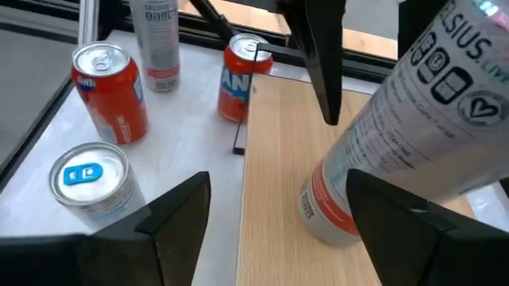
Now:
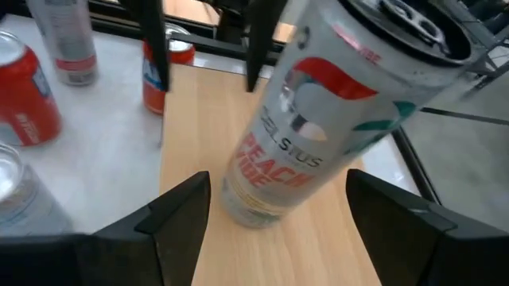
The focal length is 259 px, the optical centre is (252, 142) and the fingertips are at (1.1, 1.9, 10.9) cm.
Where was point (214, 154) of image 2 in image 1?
[296, 167]
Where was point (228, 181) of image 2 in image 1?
[310, 194]
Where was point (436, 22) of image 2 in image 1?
out of view
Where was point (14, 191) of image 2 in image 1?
[119, 187]
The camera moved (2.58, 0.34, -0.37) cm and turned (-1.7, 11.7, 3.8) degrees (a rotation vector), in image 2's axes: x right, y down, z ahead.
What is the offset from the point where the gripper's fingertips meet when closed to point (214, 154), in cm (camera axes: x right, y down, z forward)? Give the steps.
Same point in image 1: (296, 167)
Lens distortion: small
Corrected for the turn = (296, 167) rotated by (1.7, -11.7, -3.8) degrees = (244, 158)
Shift in x = 244 - 214 = 30 px
Pixels from centre = 244 - 252 = -8 px
Depth = (focal length * move right - pixels from centre * move ahead) / shift = (259 * 2.58 - (-8) * (-0.37)) / 30 = (668.22 - 2.96) / 30 = 665.26 / 30 = 22.2 cm
Right of the camera = (x - centre x) * depth / focal length = (214 - 252) * 22.2 / 259 = -3.3 cm
Down from the camera = (y - centre y) * depth / focal length = (154 - 142) * 22.2 / 259 = 1.0 cm
From the fingertips = (right, down, depth) - fingertips = (-3.3, 1.0, 22.2) - (1.1, 1.9, 10.9) = (-4.4, -0.9, 11.3) cm
Would the fingertips close on that exact spot? no
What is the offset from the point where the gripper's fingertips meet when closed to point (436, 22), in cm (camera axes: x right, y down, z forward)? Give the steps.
Same point in image 1: out of view, so can't triangulate
Depth: about 9.0 cm
Right of the camera = (x - centre x) * depth / focal length = (436 - 252) * 9.0 / 259 = 6.4 cm
Down from the camera = (y - centre y) * depth / focal length = (22 - 142) * 9.0 / 259 = -4.2 cm
From the fingertips = (right, down, depth) - fingertips = (6.4, -4.2, 9.0) - (1.1, 1.9, 10.9) = (5.3, -6.1, -1.9) cm
Would the fingertips close on that exact spot? no
